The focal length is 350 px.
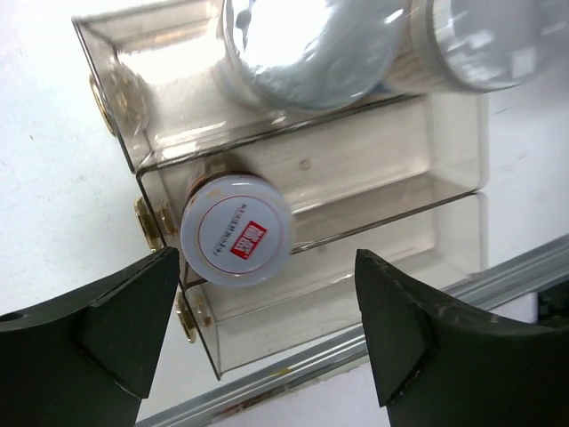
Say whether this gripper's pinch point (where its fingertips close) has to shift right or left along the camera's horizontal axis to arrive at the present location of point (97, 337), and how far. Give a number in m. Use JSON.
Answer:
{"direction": "left", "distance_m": 0.039}

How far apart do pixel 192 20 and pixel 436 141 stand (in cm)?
21.7

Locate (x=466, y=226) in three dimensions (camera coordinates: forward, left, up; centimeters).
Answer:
(33.6, -18.3, -0.9)

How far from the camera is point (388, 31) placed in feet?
0.37

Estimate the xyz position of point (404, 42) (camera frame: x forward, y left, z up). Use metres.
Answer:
(0.130, -0.047, 0.066)

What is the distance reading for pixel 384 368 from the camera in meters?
0.11

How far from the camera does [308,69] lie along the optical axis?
0.11m

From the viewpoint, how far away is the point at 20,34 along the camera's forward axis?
216 mm

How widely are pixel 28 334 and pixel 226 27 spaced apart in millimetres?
95

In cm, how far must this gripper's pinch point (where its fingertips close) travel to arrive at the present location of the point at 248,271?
4.6

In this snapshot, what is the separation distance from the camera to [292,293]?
319 mm

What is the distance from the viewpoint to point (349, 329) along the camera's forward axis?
0.35 m

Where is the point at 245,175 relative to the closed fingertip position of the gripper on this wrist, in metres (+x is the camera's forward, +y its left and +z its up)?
(0.032, 0.011, 0.038)

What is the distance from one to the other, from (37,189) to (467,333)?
0.916ft

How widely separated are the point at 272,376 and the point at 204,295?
11.9 cm

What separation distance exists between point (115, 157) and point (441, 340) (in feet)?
0.80

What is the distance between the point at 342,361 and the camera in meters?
0.36

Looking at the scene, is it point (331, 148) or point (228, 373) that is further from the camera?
point (228, 373)

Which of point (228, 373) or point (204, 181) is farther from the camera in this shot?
point (228, 373)

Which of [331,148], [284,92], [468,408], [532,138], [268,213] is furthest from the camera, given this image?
[532,138]

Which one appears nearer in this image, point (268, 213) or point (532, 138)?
point (268, 213)

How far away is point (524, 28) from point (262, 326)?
281 millimetres

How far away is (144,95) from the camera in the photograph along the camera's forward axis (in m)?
0.24

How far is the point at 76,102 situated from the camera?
0.23 m

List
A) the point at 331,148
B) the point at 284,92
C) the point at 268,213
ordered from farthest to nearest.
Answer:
the point at 331,148 → the point at 268,213 → the point at 284,92

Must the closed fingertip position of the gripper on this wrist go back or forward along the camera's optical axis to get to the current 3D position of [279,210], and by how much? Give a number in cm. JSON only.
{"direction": "forward", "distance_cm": 3.5}

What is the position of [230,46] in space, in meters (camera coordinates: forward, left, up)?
(0.109, 0.015, 0.053)
